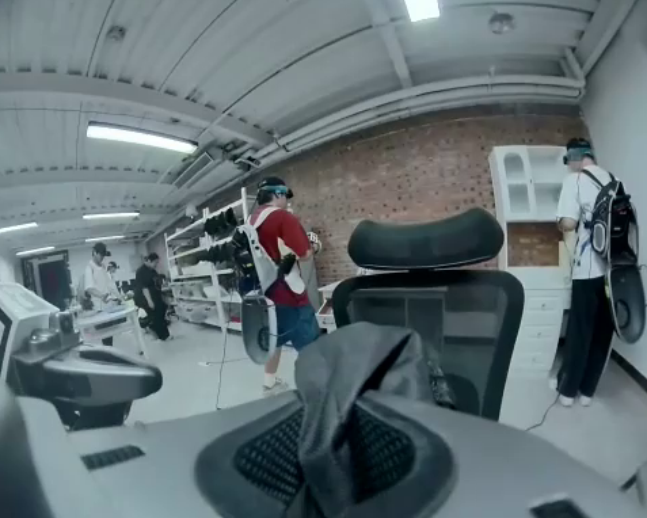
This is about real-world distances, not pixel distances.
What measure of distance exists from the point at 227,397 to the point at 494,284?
6.284 feet

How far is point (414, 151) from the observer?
1.916 m

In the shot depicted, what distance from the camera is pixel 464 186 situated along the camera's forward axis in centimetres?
170.6

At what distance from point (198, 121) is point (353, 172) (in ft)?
5.794

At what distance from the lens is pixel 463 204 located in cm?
173.1

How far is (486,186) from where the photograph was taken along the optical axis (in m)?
1.596

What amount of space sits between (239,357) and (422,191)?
105.15 inches

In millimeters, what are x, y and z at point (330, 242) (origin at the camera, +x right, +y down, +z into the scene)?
(82, -210, 2512)

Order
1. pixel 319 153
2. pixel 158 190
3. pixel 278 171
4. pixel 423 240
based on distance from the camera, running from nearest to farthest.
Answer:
1. pixel 423 240
2. pixel 319 153
3. pixel 278 171
4. pixel 158 190

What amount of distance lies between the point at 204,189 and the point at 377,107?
313.7cm

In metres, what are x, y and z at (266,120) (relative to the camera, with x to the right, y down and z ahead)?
(-0.702, -1.739, 2.286)

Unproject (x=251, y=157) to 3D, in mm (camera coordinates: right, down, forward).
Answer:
(-974, -1393, 2616)

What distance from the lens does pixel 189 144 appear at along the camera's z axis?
6.083 ft

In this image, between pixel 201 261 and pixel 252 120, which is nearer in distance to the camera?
pixel 252 120

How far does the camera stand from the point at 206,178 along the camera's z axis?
9.816 feet

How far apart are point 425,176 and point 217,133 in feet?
8.336

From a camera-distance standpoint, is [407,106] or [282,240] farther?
[407,106]

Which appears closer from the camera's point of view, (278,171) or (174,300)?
(278,171)

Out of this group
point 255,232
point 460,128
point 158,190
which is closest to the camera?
point 255,232

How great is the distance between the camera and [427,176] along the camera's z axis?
187.8cm

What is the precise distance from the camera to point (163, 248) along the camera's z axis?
4512mm

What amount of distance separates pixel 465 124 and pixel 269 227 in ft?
6.956

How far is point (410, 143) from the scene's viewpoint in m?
1.925
